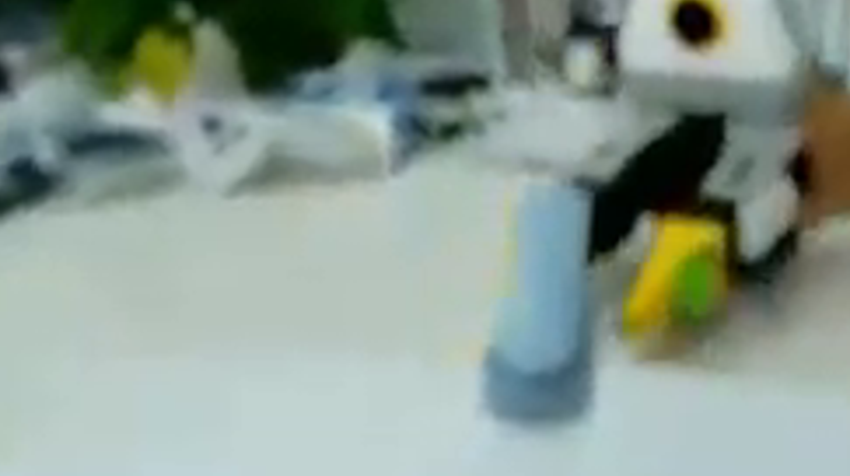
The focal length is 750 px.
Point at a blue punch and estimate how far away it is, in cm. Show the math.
Pixel: (543, 323)
Endpoints: (538, 187), (538, 421)
Apparent size = 421 - 187 = 234 px
True size ≈ 6.5 cm
Distance = focal length × true size / apparent size = 750 × 6.5 / 234 = 20.8 cm
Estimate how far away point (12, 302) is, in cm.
27.5
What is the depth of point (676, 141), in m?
0.30
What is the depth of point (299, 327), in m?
0.26
